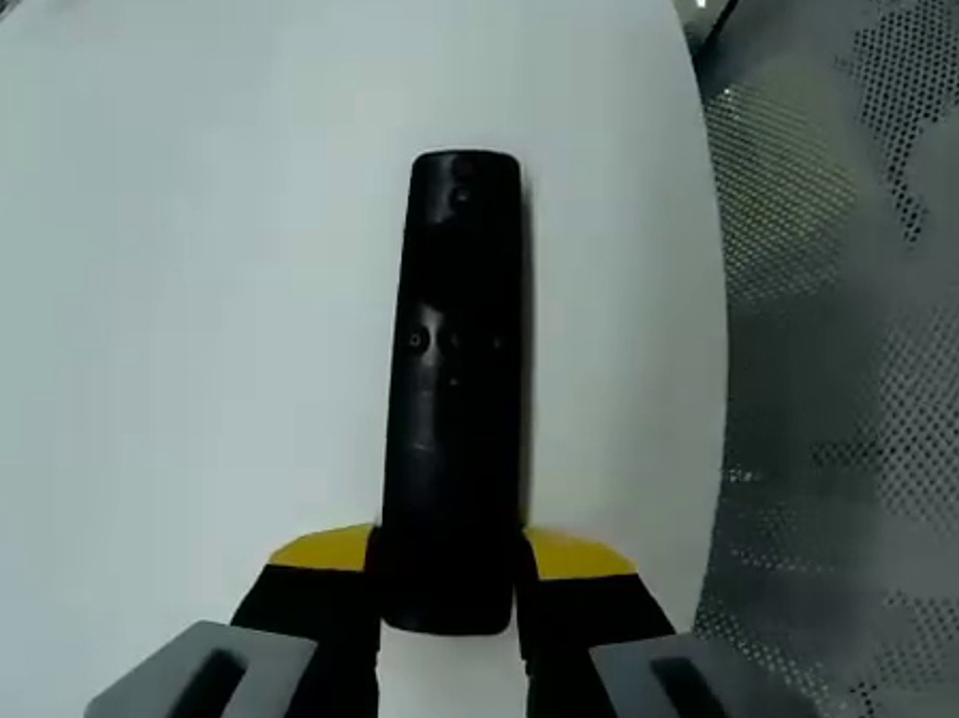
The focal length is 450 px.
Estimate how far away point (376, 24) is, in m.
0.20
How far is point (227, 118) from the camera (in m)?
0.18
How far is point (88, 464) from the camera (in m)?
0.13
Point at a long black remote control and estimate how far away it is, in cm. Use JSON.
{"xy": [445, 543], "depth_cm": 10.2}
